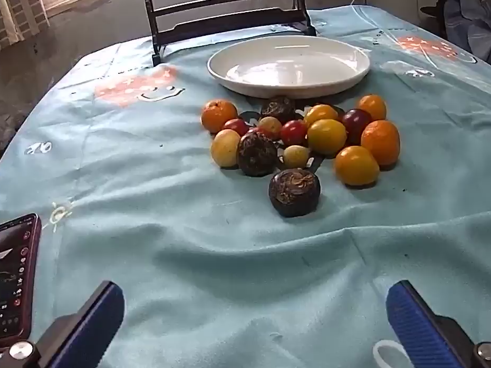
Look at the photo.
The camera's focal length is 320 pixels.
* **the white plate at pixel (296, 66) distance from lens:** 52cm
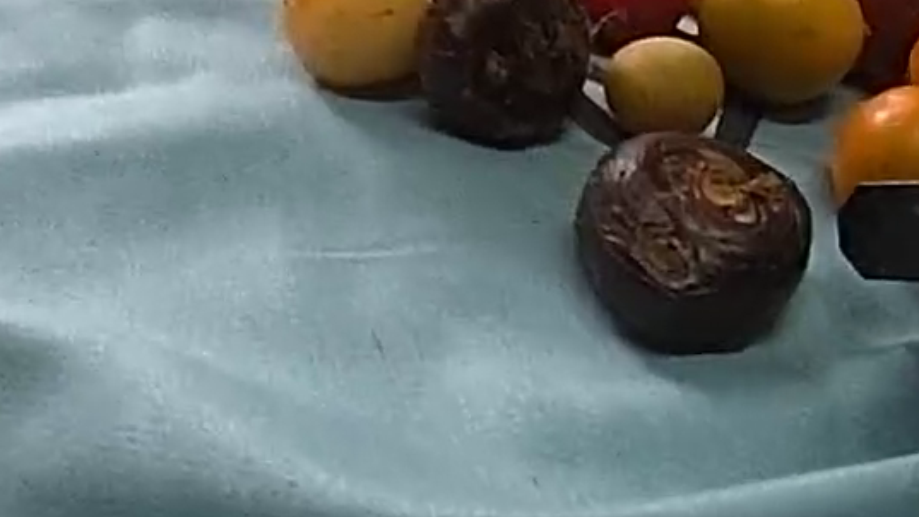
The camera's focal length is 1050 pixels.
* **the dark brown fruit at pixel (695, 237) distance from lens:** 18cm
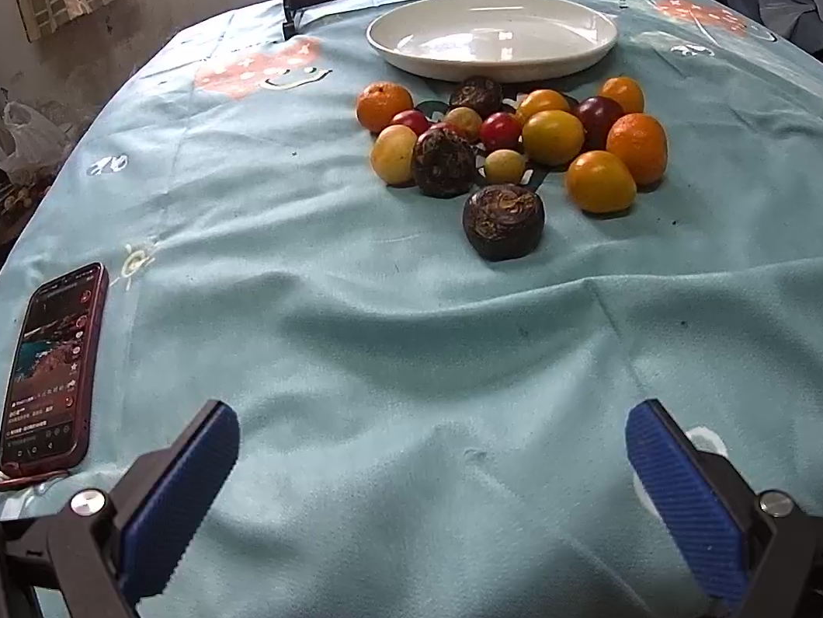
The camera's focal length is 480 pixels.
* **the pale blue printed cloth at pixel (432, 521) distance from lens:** 15cm
